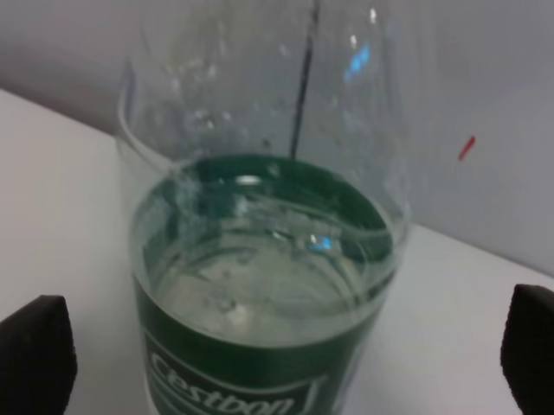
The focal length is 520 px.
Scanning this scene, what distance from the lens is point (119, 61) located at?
0.855 ft

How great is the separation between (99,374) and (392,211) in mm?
148

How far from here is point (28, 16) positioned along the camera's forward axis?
0.27m

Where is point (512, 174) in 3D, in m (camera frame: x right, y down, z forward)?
(0.093, -0.014, 0.205)

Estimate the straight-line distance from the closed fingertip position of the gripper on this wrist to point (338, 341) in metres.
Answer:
0.06

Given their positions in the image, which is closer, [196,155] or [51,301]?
[51,301]

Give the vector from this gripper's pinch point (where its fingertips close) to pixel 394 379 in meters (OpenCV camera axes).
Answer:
(0.035, 0.026, 0.057)

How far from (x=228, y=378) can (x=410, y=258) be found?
13.4 centimetres

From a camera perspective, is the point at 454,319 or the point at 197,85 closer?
the point at 454,319

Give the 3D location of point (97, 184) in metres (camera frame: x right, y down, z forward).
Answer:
(-0.076, -0.011, 0.225)

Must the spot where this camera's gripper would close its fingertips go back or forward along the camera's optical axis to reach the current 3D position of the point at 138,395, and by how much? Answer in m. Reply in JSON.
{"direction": "forward", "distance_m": 0.041}

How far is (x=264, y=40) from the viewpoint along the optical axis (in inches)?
8.80

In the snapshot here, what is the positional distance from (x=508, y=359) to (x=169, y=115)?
208 mm

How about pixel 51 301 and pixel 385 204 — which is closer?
pixel 51 301

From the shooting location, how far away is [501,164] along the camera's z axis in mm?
205

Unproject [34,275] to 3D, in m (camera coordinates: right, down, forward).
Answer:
(-0.085, 0.023, 0.187)

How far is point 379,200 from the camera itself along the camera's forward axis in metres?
0.25

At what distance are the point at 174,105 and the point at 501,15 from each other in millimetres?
161

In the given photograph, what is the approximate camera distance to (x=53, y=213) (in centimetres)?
21.0

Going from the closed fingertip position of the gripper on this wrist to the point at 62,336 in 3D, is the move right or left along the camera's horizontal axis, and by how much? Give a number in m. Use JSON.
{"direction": "left", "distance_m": 0.050}

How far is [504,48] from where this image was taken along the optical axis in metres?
0.17

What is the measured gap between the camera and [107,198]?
220 millimetres

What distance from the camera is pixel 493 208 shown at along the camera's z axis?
221 mm

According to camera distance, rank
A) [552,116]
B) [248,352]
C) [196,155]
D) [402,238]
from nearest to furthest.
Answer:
[248,352], [552,116], [402,238], [196,155]

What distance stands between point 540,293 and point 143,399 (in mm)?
115

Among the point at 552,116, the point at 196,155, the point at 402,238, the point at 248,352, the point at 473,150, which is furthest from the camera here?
the point at 196,155

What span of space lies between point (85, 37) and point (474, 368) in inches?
8.97
